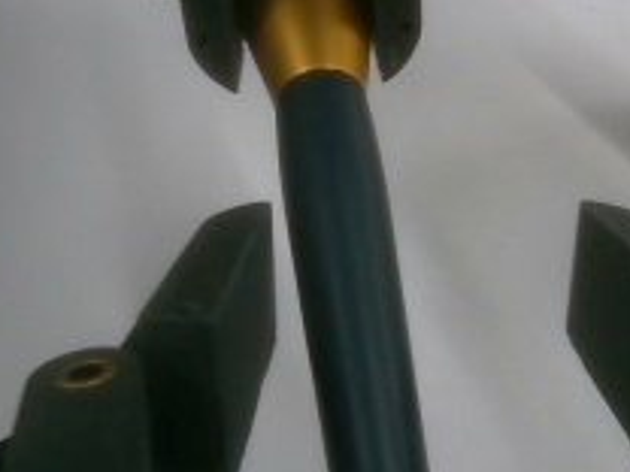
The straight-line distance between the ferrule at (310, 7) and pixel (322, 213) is 41 millimetres.
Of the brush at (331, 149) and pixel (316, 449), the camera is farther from pixel (316, 449).
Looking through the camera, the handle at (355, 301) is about 95 millimetres away.
